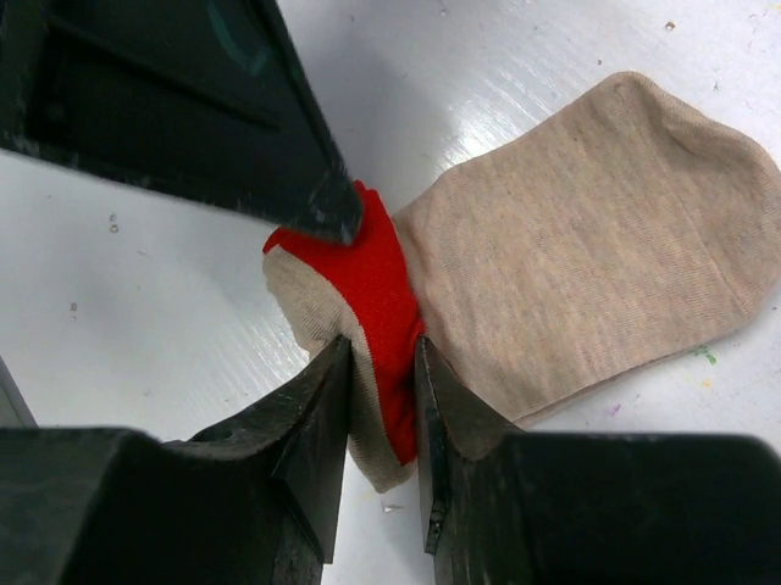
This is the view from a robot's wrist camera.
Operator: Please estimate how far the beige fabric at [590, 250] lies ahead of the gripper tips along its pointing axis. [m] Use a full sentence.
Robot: Counting only the direction the gripper points, the beige fabric at [590, 250] is ahead of the jaw tips by 0.02 m.
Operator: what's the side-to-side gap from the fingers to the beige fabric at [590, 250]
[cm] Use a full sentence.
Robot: With respect to the gripper tips, the lateral displacement of the beige fabric at [590, 250] is 6 cm right.
